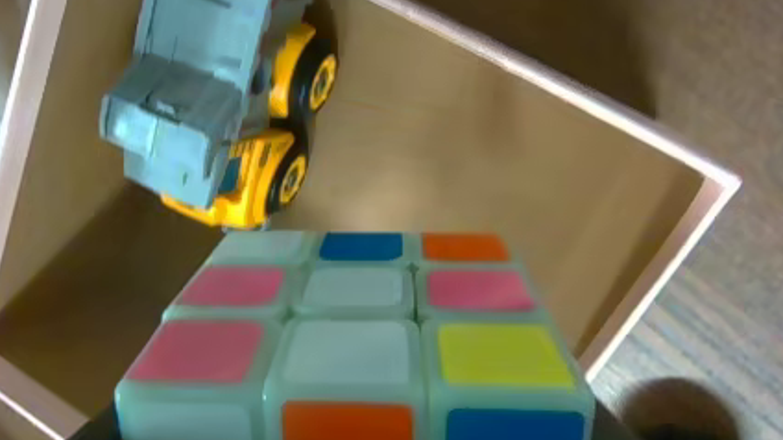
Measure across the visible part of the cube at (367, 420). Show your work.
Physical size: about 1.9 cm
Opposite edges: (266, 420), (425, 420)
Size in the image = 425 - 266 = 159 px
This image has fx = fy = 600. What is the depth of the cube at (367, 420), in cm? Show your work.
Depth = focal length * physical size / size in the image = 600 * 1.9 / 159 = 7.2 cm
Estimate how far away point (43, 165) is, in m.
0.218
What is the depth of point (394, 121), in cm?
25.3
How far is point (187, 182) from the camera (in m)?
0.209
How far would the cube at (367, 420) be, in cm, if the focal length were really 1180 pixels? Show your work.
Depth = focal length * physical size / size in the image = 1180 * 1.9 / 159 = 14.1 cm
